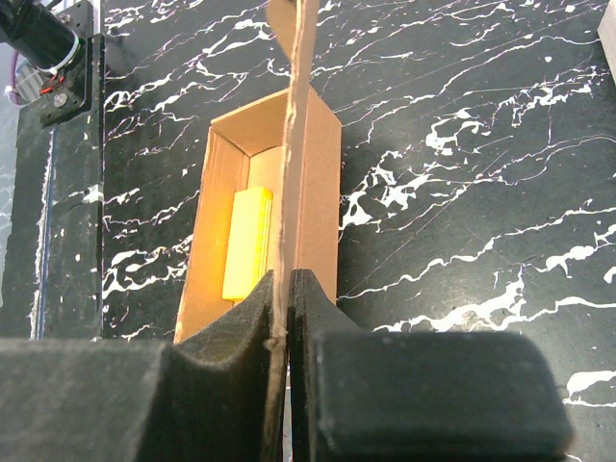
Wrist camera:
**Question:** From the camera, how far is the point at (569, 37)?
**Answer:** About 0.283 m

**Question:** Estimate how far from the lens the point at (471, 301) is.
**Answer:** About 0.244 m

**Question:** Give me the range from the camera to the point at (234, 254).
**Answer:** About 0.279 m

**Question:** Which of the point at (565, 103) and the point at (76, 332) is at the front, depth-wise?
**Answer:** The point at (565, 103)

